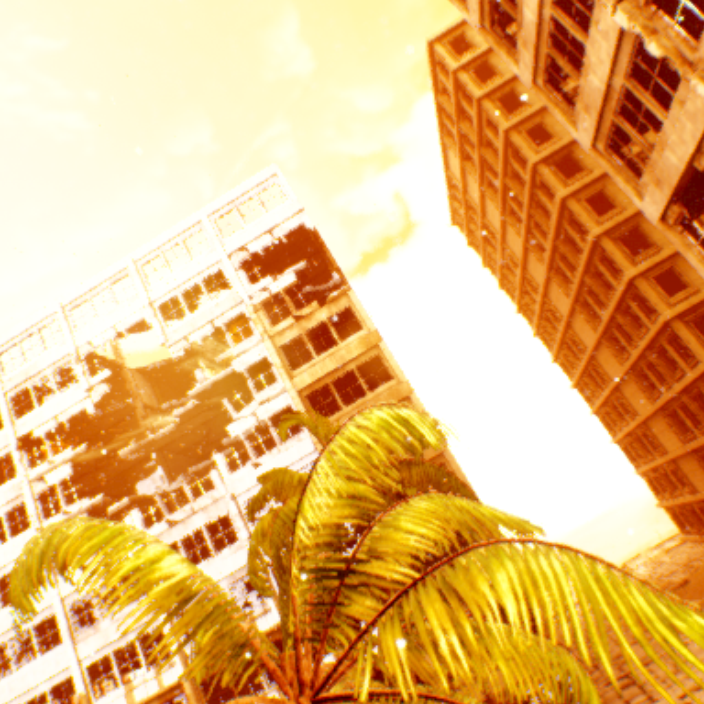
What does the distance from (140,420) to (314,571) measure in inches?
1302

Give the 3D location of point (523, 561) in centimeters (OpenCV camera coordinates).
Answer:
(130, 160, 457)

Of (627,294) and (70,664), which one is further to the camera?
(627,294)

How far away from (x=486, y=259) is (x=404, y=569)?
187 ft

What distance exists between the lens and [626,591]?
430cm

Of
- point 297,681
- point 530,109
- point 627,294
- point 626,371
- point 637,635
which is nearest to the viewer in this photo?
point 637,635

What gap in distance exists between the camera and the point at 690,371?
32.7 m

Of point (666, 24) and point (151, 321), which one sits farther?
point (151, 321)

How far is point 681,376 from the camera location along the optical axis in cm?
3415

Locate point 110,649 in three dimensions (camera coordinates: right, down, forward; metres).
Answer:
(-11.34, 13.90, 27.13)

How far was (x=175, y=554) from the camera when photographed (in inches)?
200

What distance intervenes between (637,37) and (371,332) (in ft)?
57.8

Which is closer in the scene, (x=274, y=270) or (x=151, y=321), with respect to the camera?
(x=151, y=321)

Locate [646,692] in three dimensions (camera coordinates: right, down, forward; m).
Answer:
(11.39, 13.26, 23.55)

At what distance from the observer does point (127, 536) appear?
4981 millimetres

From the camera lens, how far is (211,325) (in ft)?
102

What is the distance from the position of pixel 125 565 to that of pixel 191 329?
27.4 m

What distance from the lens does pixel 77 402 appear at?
103 ft

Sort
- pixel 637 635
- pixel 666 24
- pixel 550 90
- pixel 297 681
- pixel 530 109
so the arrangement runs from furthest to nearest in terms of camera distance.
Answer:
pixel 530 109
pixel 550 90
pixel 666 24
pixel 297 681
pixel 637 635

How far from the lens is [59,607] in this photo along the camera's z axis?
28073mm

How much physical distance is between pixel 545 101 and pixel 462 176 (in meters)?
32.6

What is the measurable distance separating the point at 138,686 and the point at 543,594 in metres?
28.1

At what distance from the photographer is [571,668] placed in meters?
6.15
